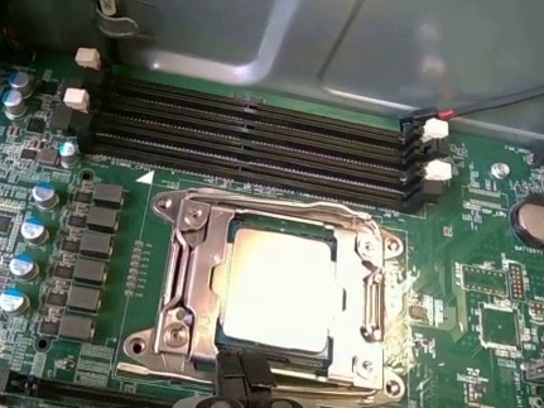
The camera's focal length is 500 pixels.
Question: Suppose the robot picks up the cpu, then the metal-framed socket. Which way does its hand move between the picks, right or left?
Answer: Left.

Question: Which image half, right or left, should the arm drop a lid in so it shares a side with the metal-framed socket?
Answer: Left.

